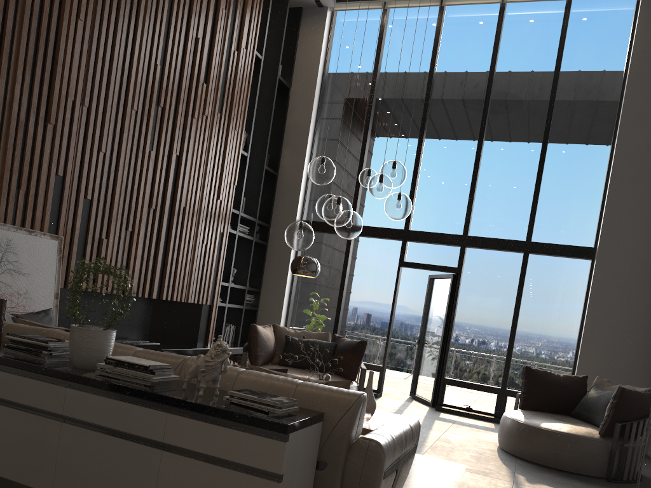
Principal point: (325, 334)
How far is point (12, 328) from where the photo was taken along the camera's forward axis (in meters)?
3.34

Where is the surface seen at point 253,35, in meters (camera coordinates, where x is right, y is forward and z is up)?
(-0.93, 7.17, 3.85)

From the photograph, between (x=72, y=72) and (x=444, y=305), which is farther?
(x=444, y=305)

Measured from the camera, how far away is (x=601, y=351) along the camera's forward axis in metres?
7.12

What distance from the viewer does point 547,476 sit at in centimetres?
499

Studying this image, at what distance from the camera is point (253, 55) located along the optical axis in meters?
7.25

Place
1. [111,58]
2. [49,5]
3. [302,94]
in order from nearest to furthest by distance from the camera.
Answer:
[49,5] → [111,58] → [302,94]

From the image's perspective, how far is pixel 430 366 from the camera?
27.6ft

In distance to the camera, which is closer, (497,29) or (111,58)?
(111,58)

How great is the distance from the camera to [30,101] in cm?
440

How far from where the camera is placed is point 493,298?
7855 millimetres

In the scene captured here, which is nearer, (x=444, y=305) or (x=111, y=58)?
(x=111, y=58)

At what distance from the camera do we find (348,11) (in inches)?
341

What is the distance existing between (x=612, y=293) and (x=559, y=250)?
2.90 ft

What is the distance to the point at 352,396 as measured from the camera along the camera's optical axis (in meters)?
2.59

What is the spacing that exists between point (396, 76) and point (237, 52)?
2.63m

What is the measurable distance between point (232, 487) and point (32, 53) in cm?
398

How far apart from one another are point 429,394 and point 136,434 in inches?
250

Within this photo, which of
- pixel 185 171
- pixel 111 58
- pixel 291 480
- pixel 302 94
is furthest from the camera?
pixel 302 94

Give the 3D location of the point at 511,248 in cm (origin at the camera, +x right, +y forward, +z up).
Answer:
(257, 768, 118)

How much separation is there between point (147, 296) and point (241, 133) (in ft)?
8.73

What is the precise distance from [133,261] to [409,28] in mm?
5613

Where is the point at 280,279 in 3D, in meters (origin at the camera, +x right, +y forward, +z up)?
(-0.71, 8.73, 0.87)
